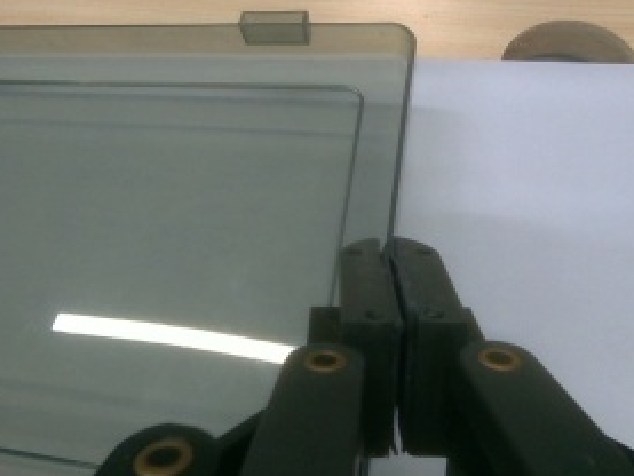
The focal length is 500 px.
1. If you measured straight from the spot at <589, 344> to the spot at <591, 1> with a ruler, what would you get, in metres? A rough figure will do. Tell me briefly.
The distance of the spot at <589, 344> from the spot at <591, 1> is about 0.14 m.
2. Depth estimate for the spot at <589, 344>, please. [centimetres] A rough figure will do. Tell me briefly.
Measured from the camera, the spot at <589, 344> is 13 cm away.
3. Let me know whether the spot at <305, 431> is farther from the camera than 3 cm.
yes
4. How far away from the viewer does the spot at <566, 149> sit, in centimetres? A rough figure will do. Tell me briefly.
From the lens, the spot at <566, 149> is about 15 cm away.
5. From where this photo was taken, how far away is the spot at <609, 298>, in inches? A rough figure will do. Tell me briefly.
From the lens, the spot at <609, 298> is about 5 in away.
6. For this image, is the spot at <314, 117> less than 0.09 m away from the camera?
no
